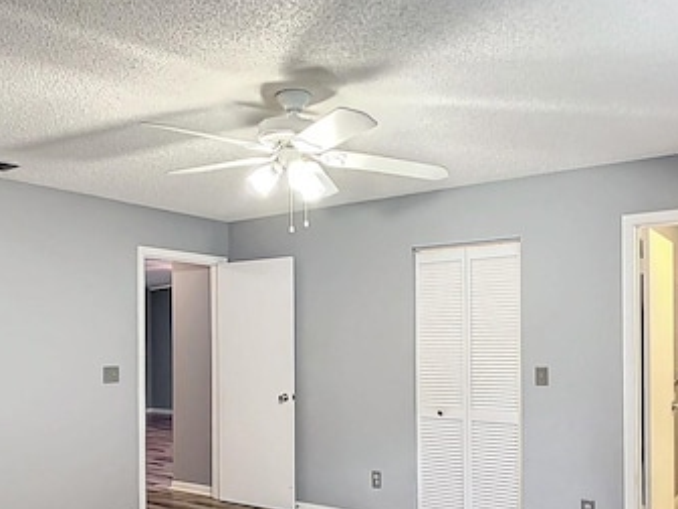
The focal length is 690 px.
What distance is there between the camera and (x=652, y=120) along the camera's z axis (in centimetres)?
347

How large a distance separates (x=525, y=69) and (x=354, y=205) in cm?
275

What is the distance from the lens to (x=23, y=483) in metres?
4.50

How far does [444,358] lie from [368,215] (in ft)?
4.13

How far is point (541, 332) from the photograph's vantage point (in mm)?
4518

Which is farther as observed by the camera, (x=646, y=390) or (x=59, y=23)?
(x=646, y=390)

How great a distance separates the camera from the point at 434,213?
5062mm

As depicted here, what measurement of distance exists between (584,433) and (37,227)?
3.88 metres

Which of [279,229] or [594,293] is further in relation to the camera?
[279,229]

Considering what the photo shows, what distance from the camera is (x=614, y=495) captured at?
4117mm

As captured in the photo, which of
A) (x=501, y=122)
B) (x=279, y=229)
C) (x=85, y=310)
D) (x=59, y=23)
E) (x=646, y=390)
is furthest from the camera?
(x=279, y=229)

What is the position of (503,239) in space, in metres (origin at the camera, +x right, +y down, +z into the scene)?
(1.12, -0.09, 4.75)

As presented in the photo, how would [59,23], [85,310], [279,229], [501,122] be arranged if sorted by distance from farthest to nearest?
[279,229], [85,310], [501,122], [59,23]

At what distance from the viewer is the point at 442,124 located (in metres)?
3.53

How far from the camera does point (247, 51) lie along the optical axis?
2624mm

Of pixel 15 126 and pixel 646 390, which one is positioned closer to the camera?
pixel 15 126

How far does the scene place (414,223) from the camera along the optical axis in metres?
5.16

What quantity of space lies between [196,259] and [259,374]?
3.71ft

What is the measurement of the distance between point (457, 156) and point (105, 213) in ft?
8.87

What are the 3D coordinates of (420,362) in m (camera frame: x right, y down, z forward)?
(0.61, 0.81, 5.09)

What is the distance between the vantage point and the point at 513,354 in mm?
4684

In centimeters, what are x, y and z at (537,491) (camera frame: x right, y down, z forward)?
(130, 155, 441)

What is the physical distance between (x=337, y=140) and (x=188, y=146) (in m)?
1.38
